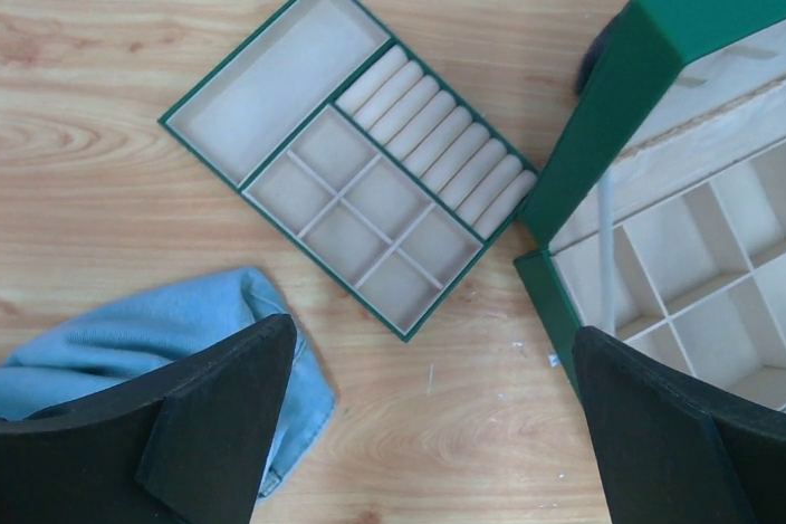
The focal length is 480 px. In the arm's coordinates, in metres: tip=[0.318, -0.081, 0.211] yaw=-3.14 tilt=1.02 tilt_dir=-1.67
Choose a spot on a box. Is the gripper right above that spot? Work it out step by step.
Box: at (753, 302)
Spot straight below the gripper: (389, 335)
Gap right in the image ~ 0.276 m
Gap up in the image ~ 0.032 m
Image right, in the arm's axes = (cos(yaw), sin(yaw)) = (cos(-3.14), sin(-3.14)) = (-1.000, -0.002)
Image up, in the arm's axes = (-sin(yaw), cos(yaw)) = (0.002, -1.000)
Move = gap right * image right + gap up * image up = 0.276 * (-1.000, -0.002) + 0.032 * (0.002, -1.000) = (-0.276, -0.033) m
New position = tip + move = (0.318, -0.081) + (-0.276, -0.033) = (0.042, -0.114) m
Length of the move = sqrt((-0.276)**2 + (-0.033)**2) = 0.278 m
Lined up (within 0.02 m)? 0.278 >= 0.02, so no
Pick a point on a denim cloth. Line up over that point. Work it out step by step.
Denim cloth: at (149, 330)
Spot straight below the gripper: (389, 335)
Gap right in the image ~ -0.143 m
Gap up in the image ~ -0.001 m
Image right, in the arm's axes = (cos(yaw), sin(yaw)) = (cos(-3.14), sin(-3.14)) = (-1.000, -0.002)
Image up, in the arm's axes = (-sin(yaw), cos(yaw)) = (0.002, -1.000)
Move = gap right * image right + gap up * image up = -0.143 * (-1.000, -0.002) + (-0.001) * (0.002, -1.000) = (0.143, 0.001) m
New position = tip + move = (0.318, -0.081) + (0.143, 0.001) = (0.461, -0.080) m
Length of the move = sqrt(0.143**2 + 0.001**2) = 0.143 m
Lined up already (within 0.02 m)? 0.143 >= 0.02, so no
